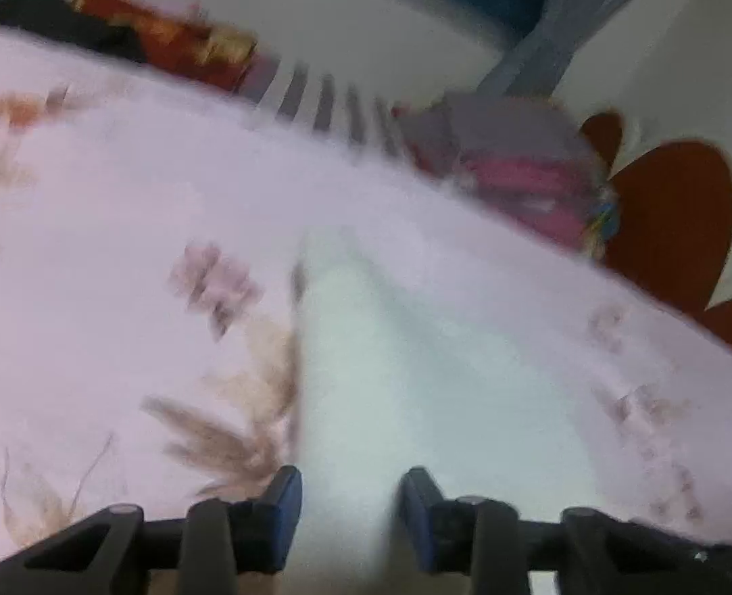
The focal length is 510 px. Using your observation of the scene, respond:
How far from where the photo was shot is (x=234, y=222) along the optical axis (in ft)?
1.004

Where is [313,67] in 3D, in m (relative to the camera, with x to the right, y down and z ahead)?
(-0.185, -0.847, 1.707)

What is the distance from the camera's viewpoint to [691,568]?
0.200ft

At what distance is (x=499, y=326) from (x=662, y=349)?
31.4 centimetres

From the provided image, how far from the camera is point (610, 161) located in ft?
5.268

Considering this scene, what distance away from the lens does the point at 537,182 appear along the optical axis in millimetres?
1322

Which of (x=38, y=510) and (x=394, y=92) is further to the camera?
(x=394, y=92)

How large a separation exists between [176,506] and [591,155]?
1563mm

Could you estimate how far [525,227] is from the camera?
1.291 m

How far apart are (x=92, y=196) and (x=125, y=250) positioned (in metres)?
0.052

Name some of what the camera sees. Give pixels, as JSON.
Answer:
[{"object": "garment", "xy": [368, 388]}]

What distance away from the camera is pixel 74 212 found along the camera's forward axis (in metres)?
0.244

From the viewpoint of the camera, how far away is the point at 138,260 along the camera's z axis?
0.243 m

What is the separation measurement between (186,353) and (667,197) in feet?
5.039

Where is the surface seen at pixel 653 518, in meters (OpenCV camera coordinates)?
(0.221, 0.161, 0.309)

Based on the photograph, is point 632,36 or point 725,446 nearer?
point 725,446

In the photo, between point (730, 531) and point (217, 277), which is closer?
point (217, 277)

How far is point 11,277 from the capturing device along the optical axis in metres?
0.194
